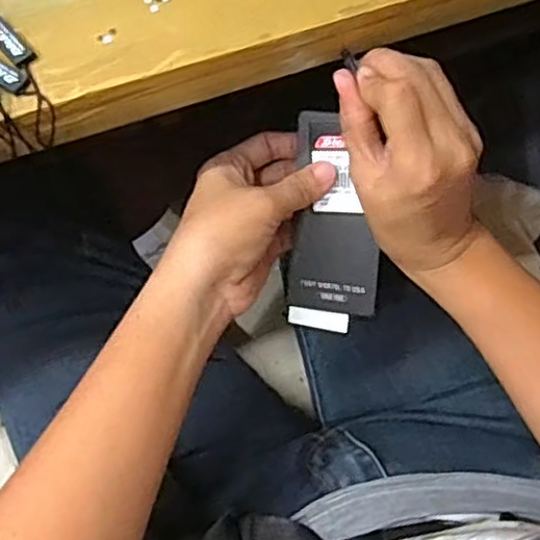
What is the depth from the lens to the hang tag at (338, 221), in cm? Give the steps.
Edges: (336, 114), (319, 330)
True span across the line of sight ~ 11.8 cm
Span in the image = sqrt((336 - 319)**2 + (330 - 114)**2) = 217 px
Focal length ~ 690 px
Distance from the camera = focal length * true span / span in the image = 690 * 11.8 / 217 = 37.5 cm
